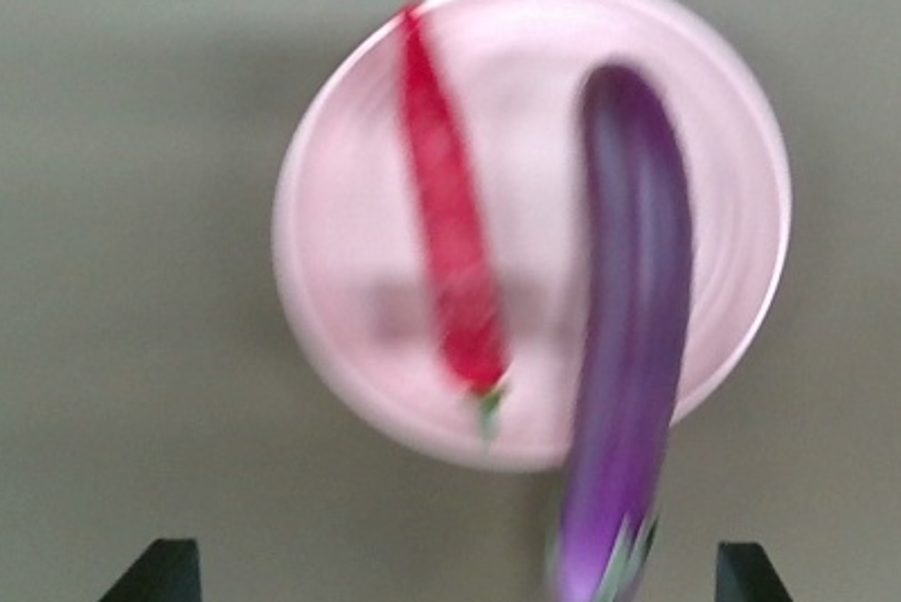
the plate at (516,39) offset left or right of the gripper: 0.010 meters to the right
the eggplant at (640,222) distance from fingertips: 0.167 meters
Cam-frame TCP up/down to face the plate: Up
the plate approach depth from fingertips: 0.181 meters
